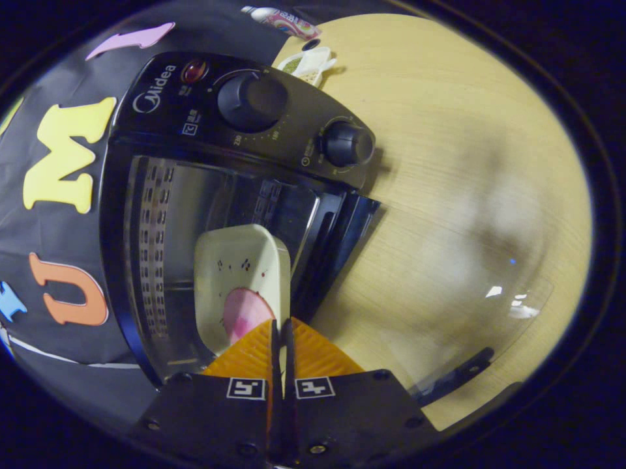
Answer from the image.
Input: How far from the spot at (x=367, y=179) is the cream plate near (x=240, y=273)? In centimetres, please. Round it. Number only.
Output: 16
Input: How far from the spot at (x=222, y=108) is the spot at (x=111, y=204)? In centimetres, please. Round it. Number only.
Output: 7
Input: How far from the spot at (x=439, y=307) is the spot at (x=240, y=290)? In centimetres, please. Round it. Number only.
Output: 18
Input: How far from the spot at (x=321, y=227) is the spot at (x=287, y=109)? In centimetres, please. Round it. Number only.
Output: 12
Input: Note to self: check how much farther the spot at (x=240, y=290) is from the camera than the spot at (x=222, y=108). In centimetres, please. Round it. Number only.
Output: 10
Input: farther from camera: the spot at (x=111, y=204) than the cream plate near (x=240, y=273)?
Output: no
Input: the spot at (x=287, y=109) further from lens than the spot at (x=367, y=179)
Output: no
Input: Estimate depth: the spot at (x=439, y=307). In centimetres, please. Round it. Number only.
Output: 14
